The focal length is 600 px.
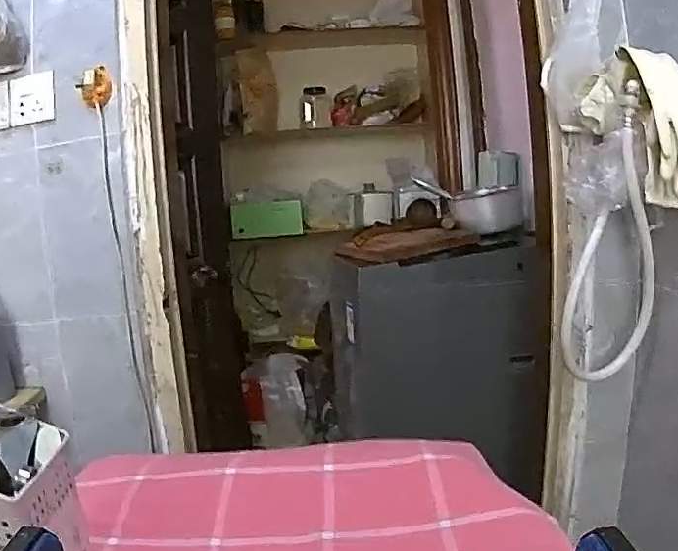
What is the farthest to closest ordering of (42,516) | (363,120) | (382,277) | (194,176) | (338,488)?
(363,120) > (194,176) > (382,277) > (338,488) > (42,516)

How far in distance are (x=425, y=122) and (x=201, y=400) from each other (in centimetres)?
151.8

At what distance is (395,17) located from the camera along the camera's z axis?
7.031ft

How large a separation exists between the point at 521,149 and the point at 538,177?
0.62 meters

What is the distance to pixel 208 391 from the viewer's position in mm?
1757

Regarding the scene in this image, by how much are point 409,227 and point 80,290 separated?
94.9 cm

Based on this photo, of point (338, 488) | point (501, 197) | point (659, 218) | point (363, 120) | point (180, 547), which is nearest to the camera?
point (180, 547)

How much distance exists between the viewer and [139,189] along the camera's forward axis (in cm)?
94.4

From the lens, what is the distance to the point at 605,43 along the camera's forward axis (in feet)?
2.96

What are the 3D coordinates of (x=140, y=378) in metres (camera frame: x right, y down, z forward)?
(-0.337, 0.171, 0.977)

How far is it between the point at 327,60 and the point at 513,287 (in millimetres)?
1326

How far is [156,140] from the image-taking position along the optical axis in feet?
3.14

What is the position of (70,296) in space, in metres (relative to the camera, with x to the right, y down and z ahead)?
(-0.453, 0.026, 0.951)

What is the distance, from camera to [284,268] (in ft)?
7.53

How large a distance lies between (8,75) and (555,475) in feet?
4.06

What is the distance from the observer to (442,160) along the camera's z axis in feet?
7.13

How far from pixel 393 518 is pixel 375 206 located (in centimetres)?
175.1

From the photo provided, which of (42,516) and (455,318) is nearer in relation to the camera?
(42,516)

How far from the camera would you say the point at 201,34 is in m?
1.74

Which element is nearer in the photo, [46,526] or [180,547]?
[46,526]

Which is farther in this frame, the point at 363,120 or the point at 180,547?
the point at 363,120

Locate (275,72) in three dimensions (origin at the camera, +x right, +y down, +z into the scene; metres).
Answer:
(-0.238, -0.803, 2.270)

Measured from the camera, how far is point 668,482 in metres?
0.86
